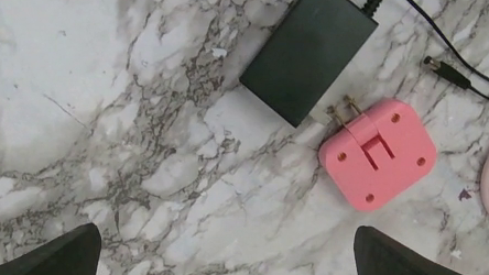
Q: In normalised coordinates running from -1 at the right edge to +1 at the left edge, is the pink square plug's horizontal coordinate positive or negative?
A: negative
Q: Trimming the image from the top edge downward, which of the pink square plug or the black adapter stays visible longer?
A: the pink square plug
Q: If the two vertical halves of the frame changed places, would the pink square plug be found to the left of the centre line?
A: yes
